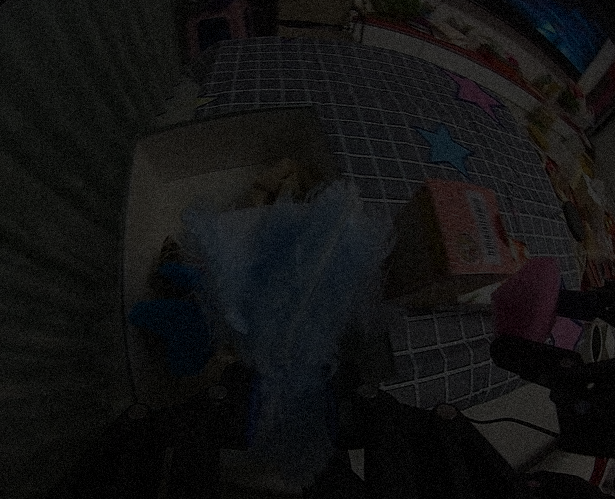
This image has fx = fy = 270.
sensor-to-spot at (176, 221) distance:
30 centimeters
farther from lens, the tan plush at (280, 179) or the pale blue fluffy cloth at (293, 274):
the tan plush
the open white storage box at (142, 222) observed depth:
24 centimeters
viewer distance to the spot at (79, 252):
57 centimeters
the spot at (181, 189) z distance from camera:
32 centimeters
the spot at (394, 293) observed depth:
24 centimeters
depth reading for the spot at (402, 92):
46 centimeters
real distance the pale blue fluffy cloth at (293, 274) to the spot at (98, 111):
97 centimeters
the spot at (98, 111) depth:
58 centimeters
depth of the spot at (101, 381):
62 centimeters
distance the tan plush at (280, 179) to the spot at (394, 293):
16 centimeters
